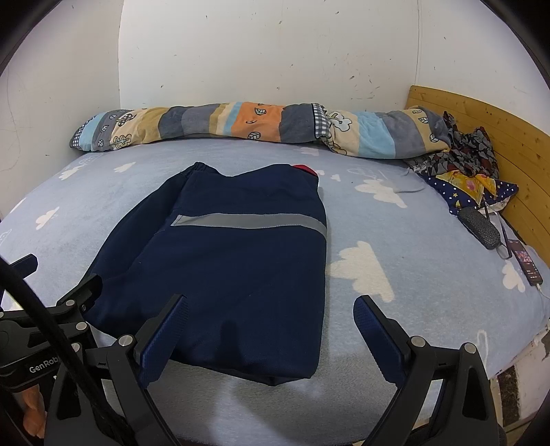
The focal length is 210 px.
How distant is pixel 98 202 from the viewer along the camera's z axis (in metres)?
0.349

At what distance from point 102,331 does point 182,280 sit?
102 millimetres

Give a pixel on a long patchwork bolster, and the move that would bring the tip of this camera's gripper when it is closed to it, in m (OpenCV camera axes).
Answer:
(240,121), offset (-0.109, -0.435, 0.522)

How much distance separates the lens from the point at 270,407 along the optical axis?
12.8 cm

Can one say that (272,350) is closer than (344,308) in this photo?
Yes

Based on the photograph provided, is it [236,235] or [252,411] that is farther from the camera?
[236,235]

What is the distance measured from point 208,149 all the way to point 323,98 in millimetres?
839

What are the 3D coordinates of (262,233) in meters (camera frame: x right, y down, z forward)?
(-0.010, -0.004, 0.235)

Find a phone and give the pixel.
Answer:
(525,262)

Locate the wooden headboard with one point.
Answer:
(498, 130)

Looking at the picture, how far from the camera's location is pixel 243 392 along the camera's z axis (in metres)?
0.138

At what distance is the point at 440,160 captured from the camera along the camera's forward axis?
484mm

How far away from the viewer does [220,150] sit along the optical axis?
600mm

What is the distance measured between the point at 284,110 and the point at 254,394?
0.798 meters

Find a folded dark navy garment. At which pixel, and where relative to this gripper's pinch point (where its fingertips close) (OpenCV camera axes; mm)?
(227, 260), offset (-44, -13, 74)

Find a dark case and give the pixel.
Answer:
[480,226]

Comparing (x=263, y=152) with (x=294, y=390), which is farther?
(x=263, y=152)

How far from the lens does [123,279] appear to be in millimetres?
178

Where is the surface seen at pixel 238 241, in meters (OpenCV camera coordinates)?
(-0.036, 0.005, 0.225)

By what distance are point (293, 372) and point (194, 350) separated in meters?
0.072

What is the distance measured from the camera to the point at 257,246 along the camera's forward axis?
0.217 meters

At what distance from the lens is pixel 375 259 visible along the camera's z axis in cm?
26.6
